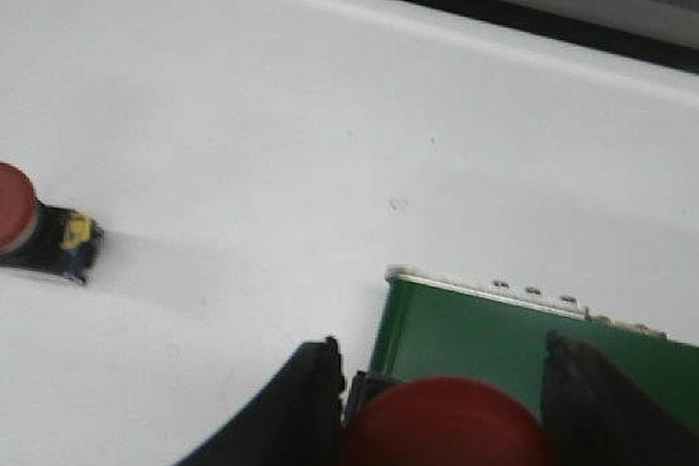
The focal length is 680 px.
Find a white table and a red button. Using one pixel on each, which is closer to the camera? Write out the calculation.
White table: at (411, 109), depth: about 36.4 cm
Red button: at (25, 221), depth: about 25.3 cm
Comparison: 25.3 < 36.4
Closer: red button
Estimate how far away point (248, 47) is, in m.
0.363
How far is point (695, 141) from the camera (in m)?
0.378
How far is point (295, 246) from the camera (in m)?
0.336
